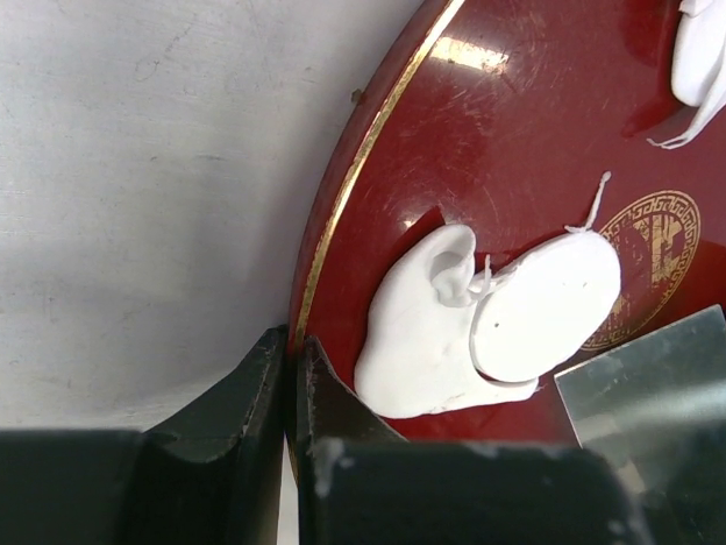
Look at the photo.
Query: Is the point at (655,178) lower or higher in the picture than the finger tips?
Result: higher
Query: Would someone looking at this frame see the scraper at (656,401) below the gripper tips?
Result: yes
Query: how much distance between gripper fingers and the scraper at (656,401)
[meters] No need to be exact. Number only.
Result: 0.17
